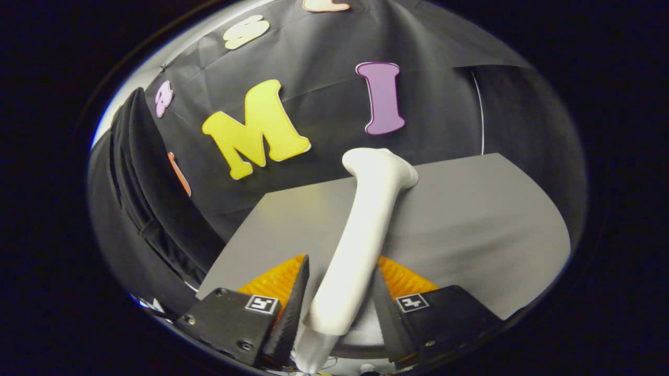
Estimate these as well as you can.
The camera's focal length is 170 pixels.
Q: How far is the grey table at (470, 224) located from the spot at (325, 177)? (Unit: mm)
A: 508mm
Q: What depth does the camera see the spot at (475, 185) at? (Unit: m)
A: 0.157m
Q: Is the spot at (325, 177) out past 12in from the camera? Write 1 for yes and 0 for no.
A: 1
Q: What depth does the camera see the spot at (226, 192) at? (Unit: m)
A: 0.630m
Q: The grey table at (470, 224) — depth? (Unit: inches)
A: 4.7in
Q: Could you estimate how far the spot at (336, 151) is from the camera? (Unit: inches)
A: 20.7in
